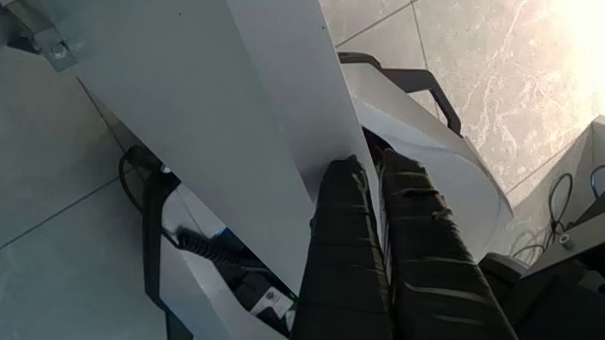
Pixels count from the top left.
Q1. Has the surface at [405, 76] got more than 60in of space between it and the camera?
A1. No

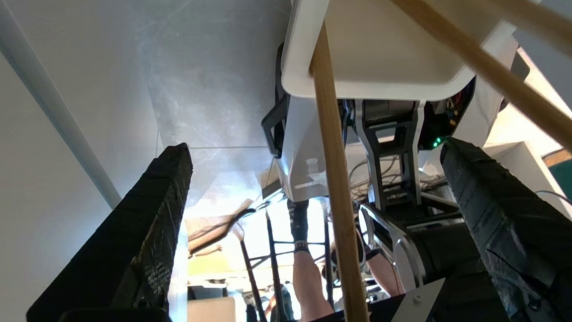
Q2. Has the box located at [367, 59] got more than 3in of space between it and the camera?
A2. Yes

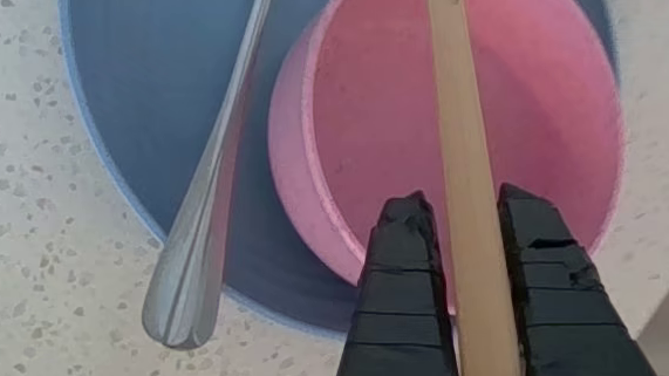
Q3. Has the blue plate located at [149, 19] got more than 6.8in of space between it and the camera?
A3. Yes

